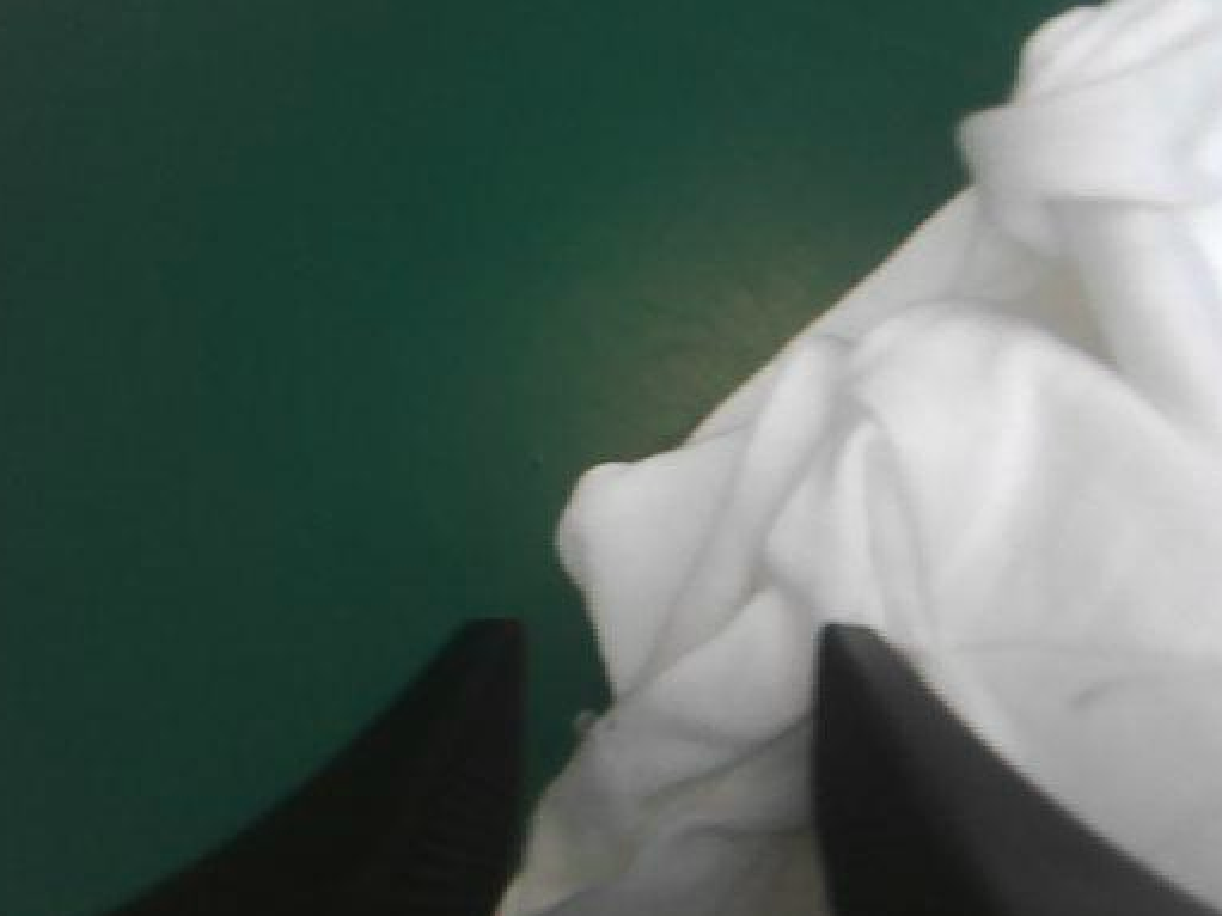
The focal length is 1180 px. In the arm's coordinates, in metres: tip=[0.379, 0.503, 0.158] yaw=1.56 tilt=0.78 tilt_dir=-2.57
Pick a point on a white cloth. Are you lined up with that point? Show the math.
White cloth: at (1096, 450)
Going straight down, the gripper lands at: (700, 708)
Error right in the image: about 0.042 m
Error up in the image: about 0.026 m
Image right, in the arm's axes = (cos(yaw), sin(yaw)) = (cos(1.56), sin(1.56)) = (0.011, 1.000)
Image up, in the arm's axes = (-sin(yaw), cos(yaw)) = (-1.000, 0.011)
Move = error right * image right + error up * image up = 0.042 * (0.011, 1.000) + 0.026 * (-1.000, 0.011) = (-0.026, 0.042) m
Goal = tip + move = (0.379, 0.503) + (-0.026, 0.042) = (0.353, 0.545) m
Distance to move = sqrt((-0.026)^2 + 0.042^2) = 0.049 m
Lined up (within 0.02 m)? 0.049 >= 0.02, so no
